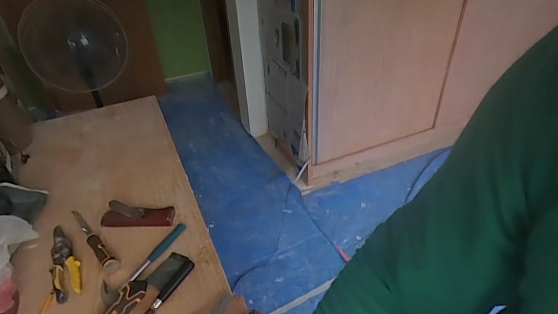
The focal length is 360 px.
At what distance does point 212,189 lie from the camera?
2.019 m

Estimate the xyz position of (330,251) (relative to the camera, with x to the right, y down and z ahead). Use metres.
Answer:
(0.231, 0.424, 1.629)

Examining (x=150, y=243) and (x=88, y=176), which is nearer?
(x=150, y=243)

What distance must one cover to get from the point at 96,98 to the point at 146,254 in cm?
137.8

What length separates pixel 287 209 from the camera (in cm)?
185.0

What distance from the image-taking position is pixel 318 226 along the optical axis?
1.743 metres

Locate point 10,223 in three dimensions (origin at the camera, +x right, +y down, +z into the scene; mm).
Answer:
(-539, 133, 727)

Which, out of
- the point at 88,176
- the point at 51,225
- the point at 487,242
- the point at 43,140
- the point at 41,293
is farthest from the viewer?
the point at 43,140

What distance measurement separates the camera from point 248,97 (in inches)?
86.41

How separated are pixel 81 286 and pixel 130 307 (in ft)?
0.510

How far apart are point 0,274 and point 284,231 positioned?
115.9 cm

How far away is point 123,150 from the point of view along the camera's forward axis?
1.304m

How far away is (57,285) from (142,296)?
0.711 feet

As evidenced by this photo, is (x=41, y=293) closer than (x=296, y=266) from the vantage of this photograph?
Yes

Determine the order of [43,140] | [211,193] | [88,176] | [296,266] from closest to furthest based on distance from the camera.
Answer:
[88,176]
[43,140]
[296,266]
[211,193]

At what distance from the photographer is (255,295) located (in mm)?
1466

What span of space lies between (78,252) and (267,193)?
1.166 metres

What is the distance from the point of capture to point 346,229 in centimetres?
168.5

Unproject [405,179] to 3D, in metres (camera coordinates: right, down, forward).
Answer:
(0.667, 0.117, 1.911)

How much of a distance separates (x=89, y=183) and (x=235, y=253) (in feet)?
2.374

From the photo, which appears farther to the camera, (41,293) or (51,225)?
(51,225)

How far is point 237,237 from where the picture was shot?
1.713 metres

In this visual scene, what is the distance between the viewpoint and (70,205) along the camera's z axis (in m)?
1.048
